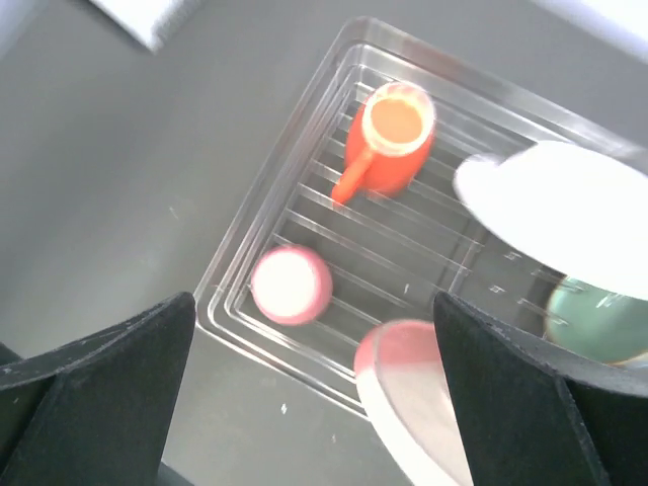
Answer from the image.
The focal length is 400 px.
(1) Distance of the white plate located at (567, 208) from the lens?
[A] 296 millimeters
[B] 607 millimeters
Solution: [A]
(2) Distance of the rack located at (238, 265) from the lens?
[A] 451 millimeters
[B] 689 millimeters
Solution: [A]
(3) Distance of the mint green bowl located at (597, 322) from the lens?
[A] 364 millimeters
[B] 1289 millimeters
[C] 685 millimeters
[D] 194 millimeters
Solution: [A]
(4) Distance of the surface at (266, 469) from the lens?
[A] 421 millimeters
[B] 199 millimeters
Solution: [A]
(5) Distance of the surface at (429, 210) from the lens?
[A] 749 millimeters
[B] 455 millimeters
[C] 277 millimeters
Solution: [B]
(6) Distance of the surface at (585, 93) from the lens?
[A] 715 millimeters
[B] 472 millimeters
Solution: [B]
